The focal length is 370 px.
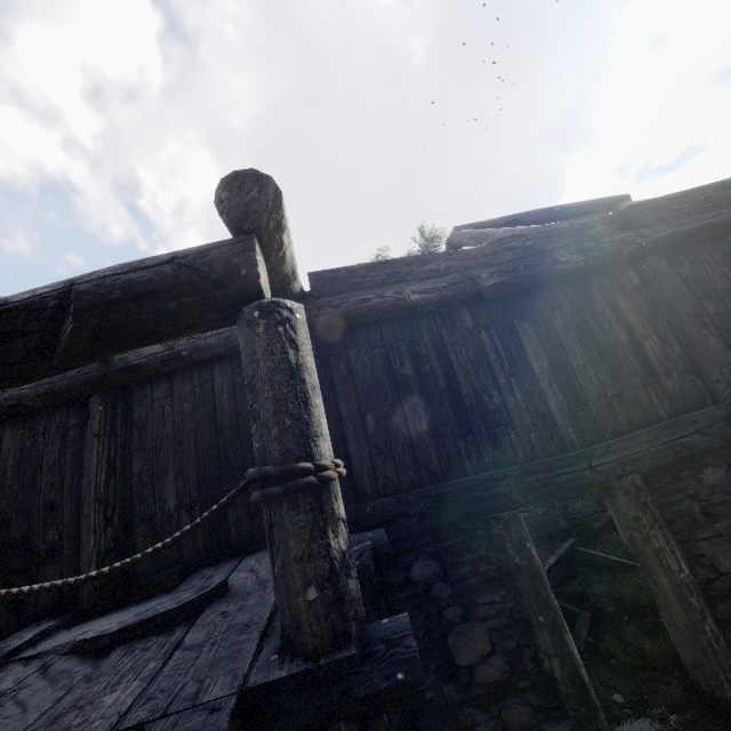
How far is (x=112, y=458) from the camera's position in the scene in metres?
3.89

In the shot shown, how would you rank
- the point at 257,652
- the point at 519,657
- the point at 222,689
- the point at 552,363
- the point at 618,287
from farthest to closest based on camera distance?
the point at 618,287 → the point at 552,363 → the point at 519,657 → the point at 257,652 → the point at 222,689

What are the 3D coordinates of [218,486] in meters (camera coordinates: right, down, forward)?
(-1.57, 1.29, 3.92)

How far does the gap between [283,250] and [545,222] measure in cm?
1019

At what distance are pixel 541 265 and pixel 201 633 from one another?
5083 millimetres

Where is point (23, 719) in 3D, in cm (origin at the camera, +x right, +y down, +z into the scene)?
(-164, 170, 176)

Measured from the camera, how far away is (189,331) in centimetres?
221

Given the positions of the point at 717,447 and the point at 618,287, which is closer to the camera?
the point at 717,447

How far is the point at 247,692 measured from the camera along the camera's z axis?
1.51m

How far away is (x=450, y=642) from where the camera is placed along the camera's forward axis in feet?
11.5

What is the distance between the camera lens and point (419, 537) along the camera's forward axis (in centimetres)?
385

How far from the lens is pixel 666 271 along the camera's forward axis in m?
4.78

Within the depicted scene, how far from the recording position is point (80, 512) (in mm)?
3834

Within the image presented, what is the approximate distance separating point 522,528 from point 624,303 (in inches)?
125

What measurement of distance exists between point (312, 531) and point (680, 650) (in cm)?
455

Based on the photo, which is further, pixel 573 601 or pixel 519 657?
pixel 573 601

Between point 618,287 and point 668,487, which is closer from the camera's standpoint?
point 668,487

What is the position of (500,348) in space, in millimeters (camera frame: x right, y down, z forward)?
(1678, -205, 4531)

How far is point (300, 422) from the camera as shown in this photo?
1932 mm

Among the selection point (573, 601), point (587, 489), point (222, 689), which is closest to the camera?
point (222, 689)

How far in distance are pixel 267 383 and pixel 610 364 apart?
14.2 feet

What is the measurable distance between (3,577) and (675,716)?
6.81 metres

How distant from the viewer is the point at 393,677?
159cm
